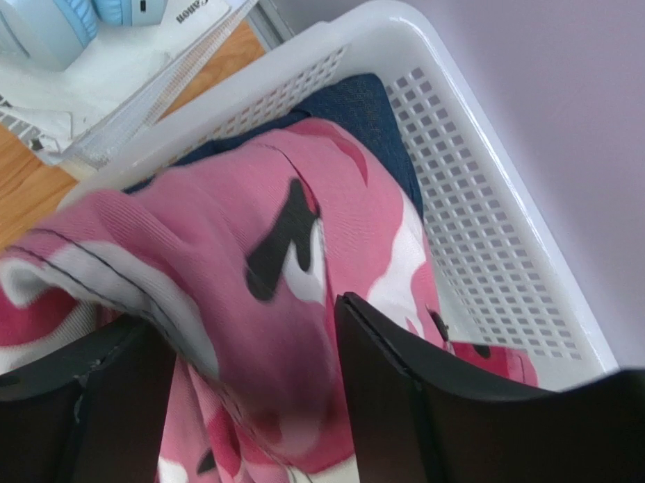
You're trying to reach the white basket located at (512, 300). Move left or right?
I'd say right.

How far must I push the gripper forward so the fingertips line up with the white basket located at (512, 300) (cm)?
Roughly 10.9 cm.

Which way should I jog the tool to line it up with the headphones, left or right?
I'd say left.

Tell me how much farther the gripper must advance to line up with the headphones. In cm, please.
About 16.0 cm, forward only.

